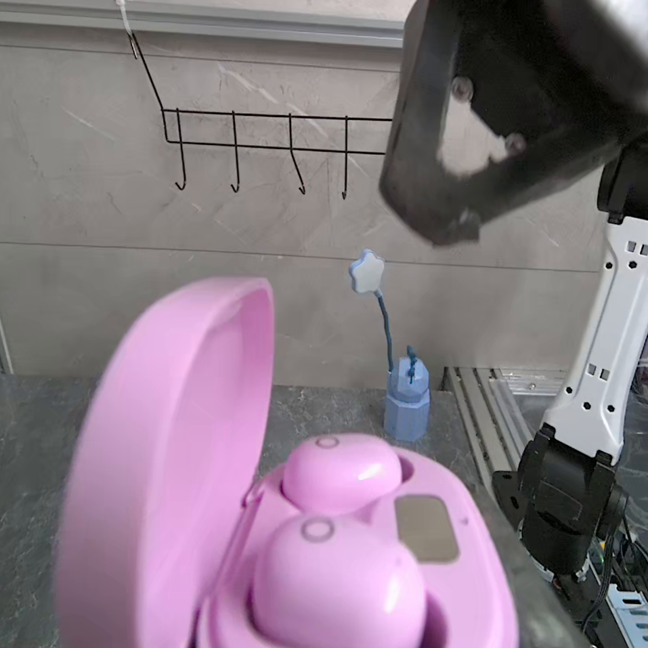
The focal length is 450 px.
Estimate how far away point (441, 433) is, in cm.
63.1
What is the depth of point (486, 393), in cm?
71.8
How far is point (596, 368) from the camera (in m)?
0.395
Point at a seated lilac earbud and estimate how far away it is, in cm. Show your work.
Position in the image: (339, 596)
Opposite edges: (257, 557), (424, 625)
Apparent span = sqrt((424 - 257)^2 + (625 - 557)^2) = 180 px
True span: about 2.0 cm
Depth = focal length * true span / apparent span = 450 * 2.0 / 180 = 5.0 cm
